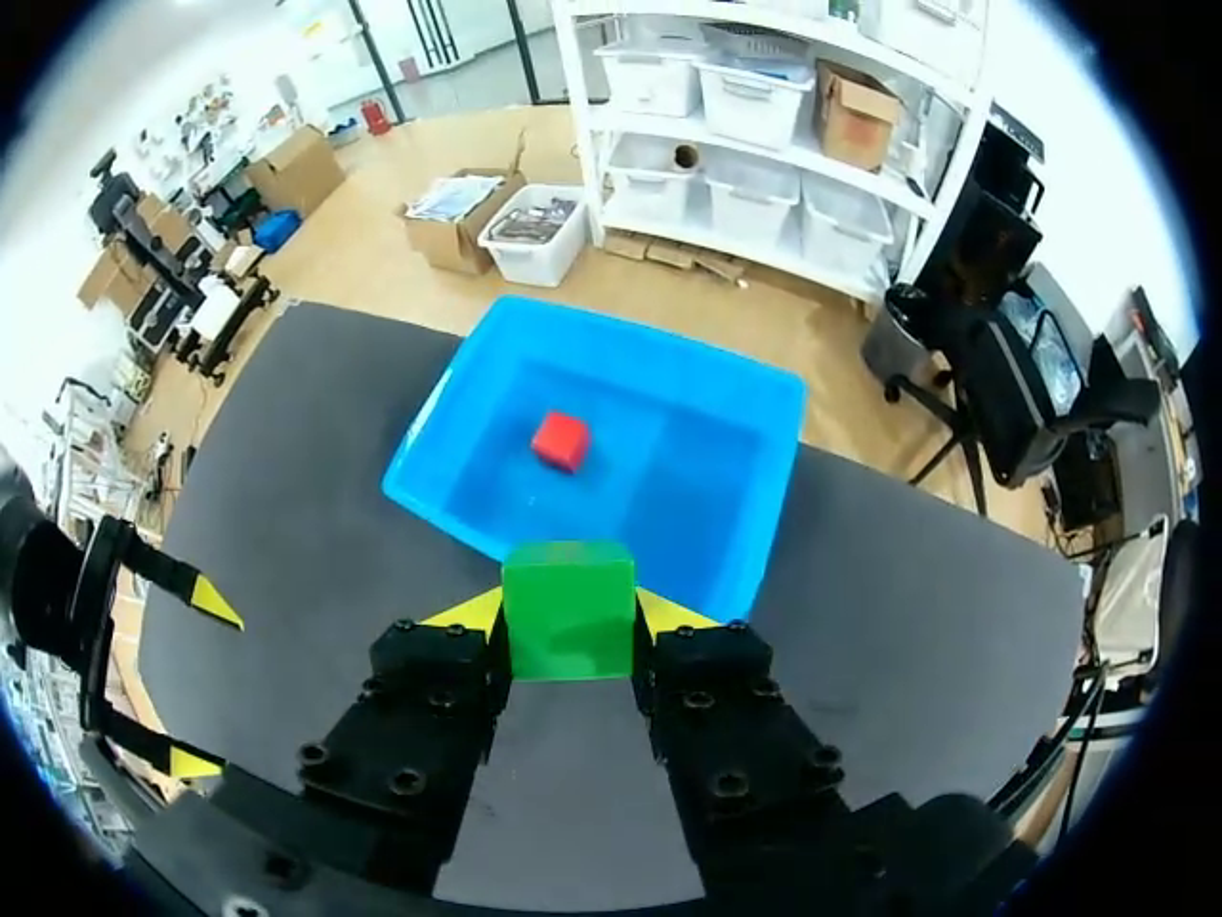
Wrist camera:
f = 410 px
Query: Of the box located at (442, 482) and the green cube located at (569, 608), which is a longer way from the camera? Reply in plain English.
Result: Of the box located at (442, 482) and the green cube located at (569, 608), the one farther from the camera is the box.
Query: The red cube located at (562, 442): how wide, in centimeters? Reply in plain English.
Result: The estimated width of the red cube located at (562, 442) is 3.6 centimeters.
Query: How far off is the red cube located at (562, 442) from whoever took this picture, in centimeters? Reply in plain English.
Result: The red cube located at (562, 442) lies at roughly 26.8 centimeters from the camera.
